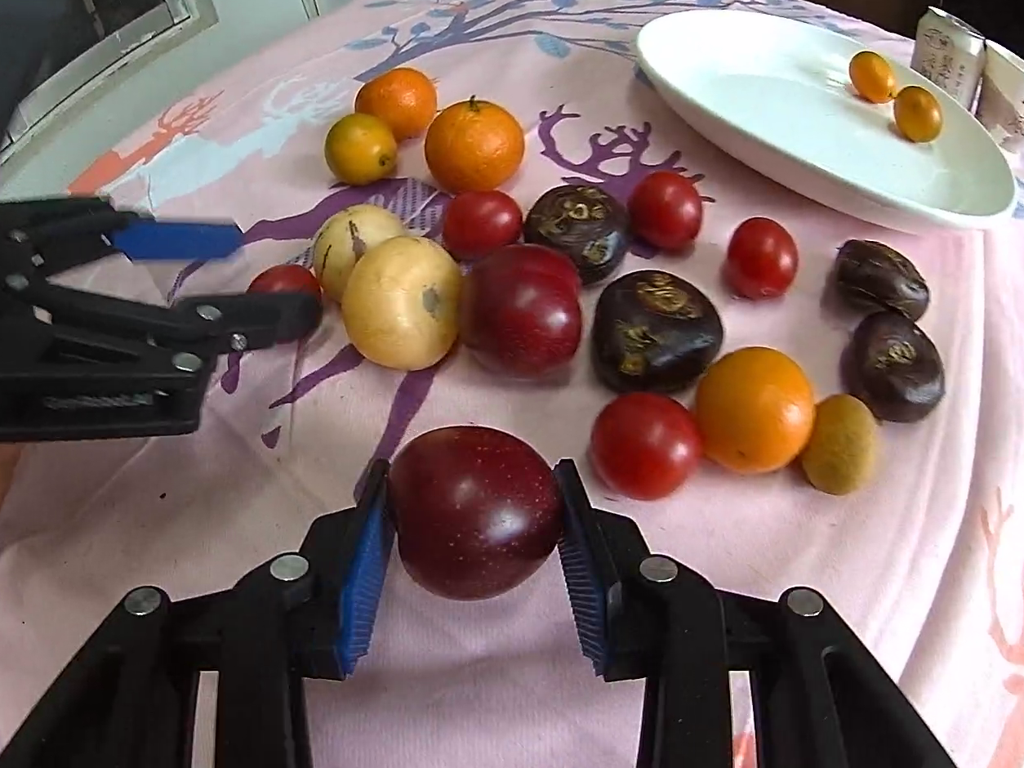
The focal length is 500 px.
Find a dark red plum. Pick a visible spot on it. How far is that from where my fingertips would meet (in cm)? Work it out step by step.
Where the fingertips would meet: at (480, 486), depth ~ 12.9 cm
Dark red plum: at (476, 511), depth ~ 9.7 cm
Forward = object depth - fingertip depth = 9.7 - 12.9 = -3.2 cm
Right of the fingertips ~ -0.1 cm
Down from the fingertips ~ -0.4 cm
Total distance = sqrt(forward**2 + right**2 + down**2) = sqrt((-3.2)**2 + (-0.1)**2 + (-0.4)**2) = 3.2 cm
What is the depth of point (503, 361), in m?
0.146
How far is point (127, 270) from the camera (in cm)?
23.6
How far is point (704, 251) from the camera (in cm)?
18.4
